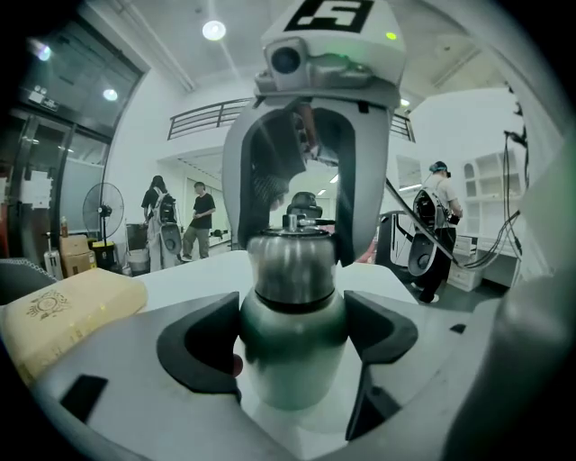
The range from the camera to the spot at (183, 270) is 31 centimetres.
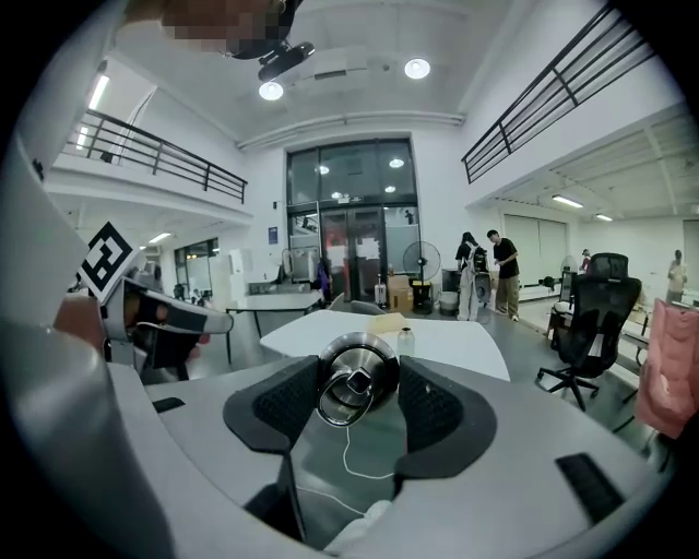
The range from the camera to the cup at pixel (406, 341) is 61 centimetres.
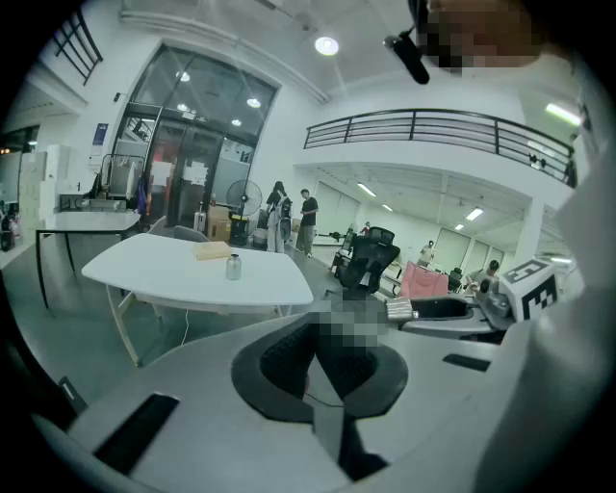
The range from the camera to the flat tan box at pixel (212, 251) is 74 centimetres.
